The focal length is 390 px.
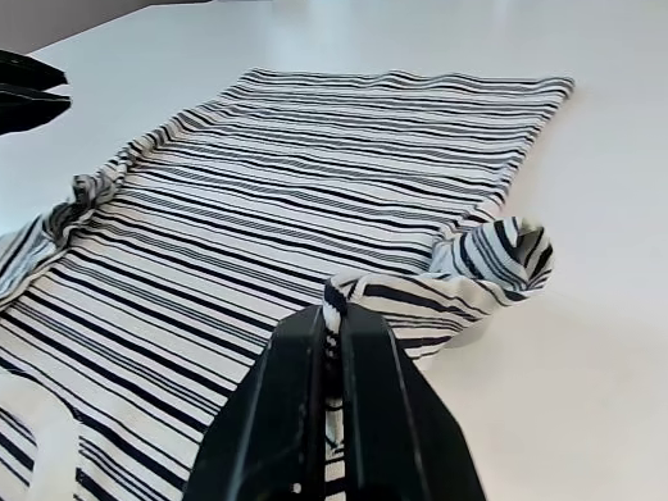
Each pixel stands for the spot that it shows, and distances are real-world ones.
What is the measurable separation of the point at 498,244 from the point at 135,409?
0.529ft

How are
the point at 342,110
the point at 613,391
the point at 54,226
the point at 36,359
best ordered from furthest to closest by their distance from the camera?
the point at 342,110
the point at 54,226
the point at 36,359
the point at 613,391

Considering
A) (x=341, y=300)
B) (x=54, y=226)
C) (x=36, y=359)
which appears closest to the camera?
(x=341, y=300)

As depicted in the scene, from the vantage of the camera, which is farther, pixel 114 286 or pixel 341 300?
pixel 114 286

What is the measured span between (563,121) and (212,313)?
0.875 feet

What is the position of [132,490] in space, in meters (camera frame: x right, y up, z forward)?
(-0.074, -0.088, 0.135)

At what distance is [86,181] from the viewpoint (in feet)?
0.960

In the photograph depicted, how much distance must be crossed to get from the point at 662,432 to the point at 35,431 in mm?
238

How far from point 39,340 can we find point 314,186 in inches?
7.06

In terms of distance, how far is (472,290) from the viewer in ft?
0.437

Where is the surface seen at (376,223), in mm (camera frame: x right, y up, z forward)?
(25, 15, 230)

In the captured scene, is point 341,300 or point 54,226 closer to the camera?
point 341,300

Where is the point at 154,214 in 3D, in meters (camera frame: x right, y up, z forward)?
(-0.125, 0.024, 0.277)

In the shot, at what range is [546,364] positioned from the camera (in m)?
0.145

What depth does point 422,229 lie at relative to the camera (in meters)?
0.217

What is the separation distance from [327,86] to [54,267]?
286 mm

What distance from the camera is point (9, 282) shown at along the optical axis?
0.234 metres

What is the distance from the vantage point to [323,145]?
0.313 meters

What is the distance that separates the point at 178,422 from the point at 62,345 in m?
0.089

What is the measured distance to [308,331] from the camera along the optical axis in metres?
0.079

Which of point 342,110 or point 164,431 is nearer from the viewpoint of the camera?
point 164,431

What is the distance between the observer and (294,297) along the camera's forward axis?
0.194 metres

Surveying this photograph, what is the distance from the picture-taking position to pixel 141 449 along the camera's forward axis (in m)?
0.147
